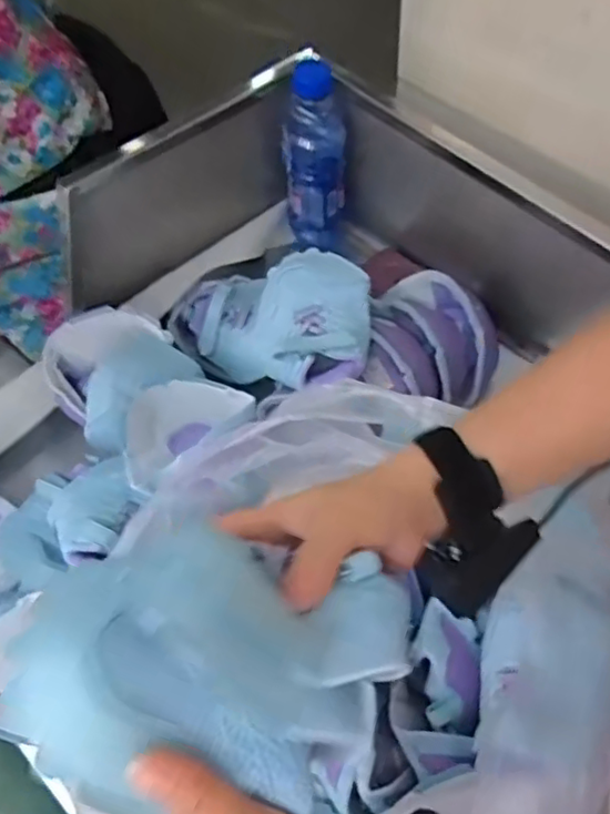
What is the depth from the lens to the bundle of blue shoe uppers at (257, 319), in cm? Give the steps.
Opposite edges: (168, 328), (369, 286)
Real size parallel to the image plane ≈ 20.8 cm
Size in the image = √((369 − 168)² + (328 − 286)²) = 205 px
Focal length ≈ 670 px
Depth = focal length × real size ÷ size in the image = 670 × 20.8 ÷ 205 = 68.0 cm
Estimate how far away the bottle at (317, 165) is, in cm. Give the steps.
Opposite edges: (312, 58), (312, 247)
Real size parallel to the image plane ≈ 22.0 cm
Size in the image = 247 − 58 = 189 px
Depth = focal length × real size ÷ size in the image = 670 × 22.0 ÷ 189 = 78.0 cm
